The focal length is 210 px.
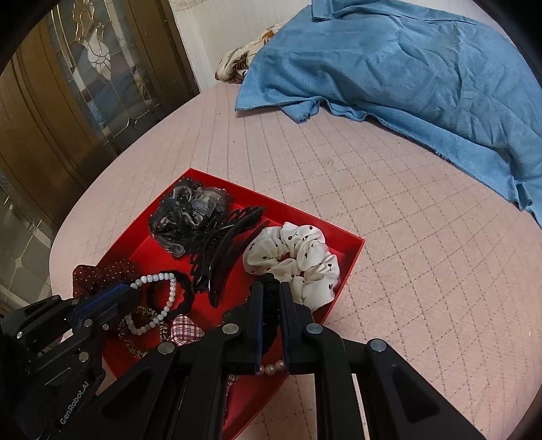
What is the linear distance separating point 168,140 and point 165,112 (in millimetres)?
621

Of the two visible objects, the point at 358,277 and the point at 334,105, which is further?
the point at 334,105

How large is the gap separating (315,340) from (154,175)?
385 mm

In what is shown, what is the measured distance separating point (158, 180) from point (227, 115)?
0.234 meters

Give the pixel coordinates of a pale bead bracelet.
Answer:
(159,279)

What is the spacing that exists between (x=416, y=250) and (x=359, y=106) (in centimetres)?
34.0

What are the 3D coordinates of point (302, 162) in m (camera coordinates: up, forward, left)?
(0.104, 0.290, -0.051)

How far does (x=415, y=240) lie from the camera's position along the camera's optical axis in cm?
19.3

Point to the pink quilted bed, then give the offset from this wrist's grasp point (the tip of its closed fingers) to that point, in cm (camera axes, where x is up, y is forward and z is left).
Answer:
(406,254), offset (1.4, 5.8, -14.8)

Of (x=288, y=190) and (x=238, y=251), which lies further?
(x=288, y=190)

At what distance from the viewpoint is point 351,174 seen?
26.3 cm

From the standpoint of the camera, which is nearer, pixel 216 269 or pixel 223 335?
pixel 223 335

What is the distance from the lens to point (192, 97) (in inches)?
34.94

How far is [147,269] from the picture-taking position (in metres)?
0.215

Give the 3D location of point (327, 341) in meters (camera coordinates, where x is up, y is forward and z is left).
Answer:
(-0.042, 0.071, -0.023)

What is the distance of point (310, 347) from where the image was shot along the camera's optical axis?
73mm

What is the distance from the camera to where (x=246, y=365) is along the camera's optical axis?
0.065 metres

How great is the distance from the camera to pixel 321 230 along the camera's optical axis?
19.2 centimetres

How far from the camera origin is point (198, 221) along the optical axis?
18.4 cm
